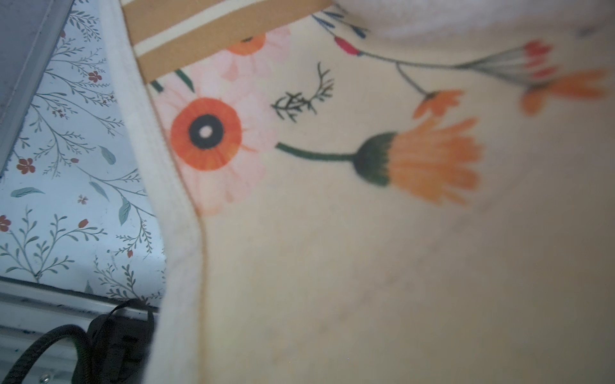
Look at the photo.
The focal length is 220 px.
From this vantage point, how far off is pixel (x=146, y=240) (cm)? From where the picture was taken, pixel (x=146, y=240) is about 25.5 centimetres away.
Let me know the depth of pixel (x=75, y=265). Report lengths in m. Looking through the camera, pixel (x=75, y=265) is about 0.241 metres away.
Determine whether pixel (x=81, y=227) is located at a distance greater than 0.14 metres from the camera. Yes.
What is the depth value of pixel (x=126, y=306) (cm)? The z-distance from the camera to pixel (x=126, y=306) is 24.4 centimetres.
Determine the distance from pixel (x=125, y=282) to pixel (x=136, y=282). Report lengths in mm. In the real scene, pixel (x=125, y=282) and pixel (x=136, y=282) are separated by 12 millimetres, point to point.
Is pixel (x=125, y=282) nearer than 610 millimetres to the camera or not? Yes.
